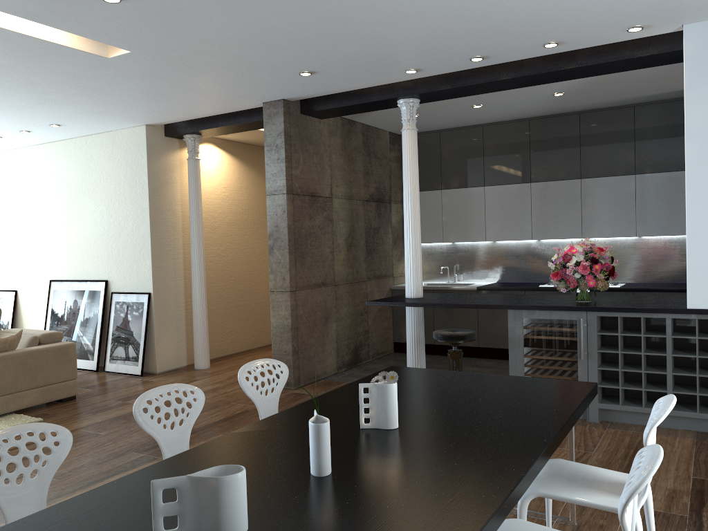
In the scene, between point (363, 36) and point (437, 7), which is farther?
point (363, 36)

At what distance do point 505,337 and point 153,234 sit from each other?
4.45m

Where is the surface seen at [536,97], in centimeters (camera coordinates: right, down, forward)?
(195, -180, 655)

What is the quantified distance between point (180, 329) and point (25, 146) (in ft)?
11.5

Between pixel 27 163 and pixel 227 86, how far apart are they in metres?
4.42

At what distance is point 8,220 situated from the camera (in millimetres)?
8838

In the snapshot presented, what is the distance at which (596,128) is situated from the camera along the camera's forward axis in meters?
7.26

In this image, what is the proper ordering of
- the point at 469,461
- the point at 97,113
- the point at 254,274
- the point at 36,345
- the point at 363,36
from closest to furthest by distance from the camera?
1. the point at 469,461
2. the point at 363,36
3. the point at 36,345
4. the point at 97,113
5. the point at 254,274

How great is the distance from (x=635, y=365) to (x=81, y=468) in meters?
4.25

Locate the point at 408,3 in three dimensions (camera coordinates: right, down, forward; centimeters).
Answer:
(35, -165, 387)

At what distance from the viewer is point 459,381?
3.31 m

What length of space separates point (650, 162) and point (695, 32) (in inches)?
110

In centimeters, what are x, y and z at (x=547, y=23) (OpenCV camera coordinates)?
(136, -170, 431)

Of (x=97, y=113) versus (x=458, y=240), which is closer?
(x=97, y=113)

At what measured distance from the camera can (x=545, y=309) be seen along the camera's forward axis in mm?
5022

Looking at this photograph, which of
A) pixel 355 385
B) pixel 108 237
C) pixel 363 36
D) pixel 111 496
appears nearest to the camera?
pixel 111 496

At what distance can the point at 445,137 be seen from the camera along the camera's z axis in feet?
27.0

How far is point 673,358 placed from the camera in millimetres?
4729

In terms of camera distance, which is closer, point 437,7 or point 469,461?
point 469,461

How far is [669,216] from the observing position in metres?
6.91

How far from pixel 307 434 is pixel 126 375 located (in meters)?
5.61

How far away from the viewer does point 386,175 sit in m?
8.19

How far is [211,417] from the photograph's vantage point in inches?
213
